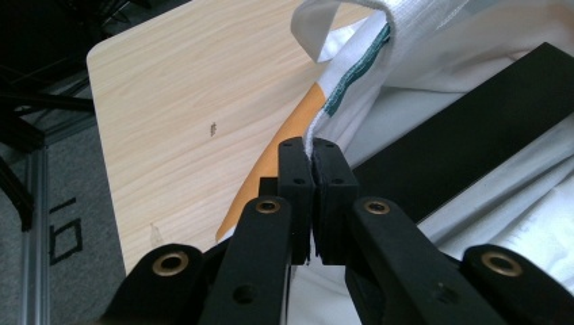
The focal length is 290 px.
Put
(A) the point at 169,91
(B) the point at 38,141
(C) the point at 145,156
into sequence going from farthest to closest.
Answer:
(B) the point at 38,141
(A) the point at 169,91
(C) the point at 145,156

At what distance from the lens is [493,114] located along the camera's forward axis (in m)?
0.19

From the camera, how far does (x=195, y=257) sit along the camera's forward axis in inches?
2.43

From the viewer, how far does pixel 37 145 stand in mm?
1088

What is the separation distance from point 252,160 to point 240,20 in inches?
7.75

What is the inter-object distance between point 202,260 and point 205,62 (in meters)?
0.31

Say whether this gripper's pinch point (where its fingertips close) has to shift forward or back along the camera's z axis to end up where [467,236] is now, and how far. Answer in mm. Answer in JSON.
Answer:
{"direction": "forward", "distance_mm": 83}

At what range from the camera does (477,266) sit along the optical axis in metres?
0.06

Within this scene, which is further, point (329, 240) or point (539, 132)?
point (539, 132)

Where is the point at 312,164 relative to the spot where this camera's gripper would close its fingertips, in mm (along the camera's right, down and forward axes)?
(-1, -7, -10)

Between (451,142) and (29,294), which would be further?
(29,294)

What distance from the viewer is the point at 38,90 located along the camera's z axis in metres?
1.13

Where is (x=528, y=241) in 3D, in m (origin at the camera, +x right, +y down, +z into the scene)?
(0.145, 0.047, 0.175)

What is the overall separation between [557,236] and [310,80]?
22.5 cm

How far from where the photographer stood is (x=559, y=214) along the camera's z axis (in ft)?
0.61

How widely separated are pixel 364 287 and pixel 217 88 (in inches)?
11.02

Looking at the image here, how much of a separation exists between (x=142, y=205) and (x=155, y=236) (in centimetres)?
3.4

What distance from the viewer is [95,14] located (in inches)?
57.95

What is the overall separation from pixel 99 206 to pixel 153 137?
32.70 inches

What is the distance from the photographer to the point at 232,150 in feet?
0.90

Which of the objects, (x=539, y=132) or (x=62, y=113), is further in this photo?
(x=62, y=113)

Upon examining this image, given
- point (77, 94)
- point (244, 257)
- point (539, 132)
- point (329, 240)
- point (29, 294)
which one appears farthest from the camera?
point (77, 94)

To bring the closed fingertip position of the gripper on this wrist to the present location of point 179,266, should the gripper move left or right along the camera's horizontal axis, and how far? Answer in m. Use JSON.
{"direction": "left", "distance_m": 0.031}

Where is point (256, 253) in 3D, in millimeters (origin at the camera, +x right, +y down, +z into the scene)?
(-6, 19, 60)

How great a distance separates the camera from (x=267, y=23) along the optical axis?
0.35m

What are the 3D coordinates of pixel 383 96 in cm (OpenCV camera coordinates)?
(8.9, -6.1, 27.0)

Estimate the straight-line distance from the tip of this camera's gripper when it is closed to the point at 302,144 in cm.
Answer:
1.5
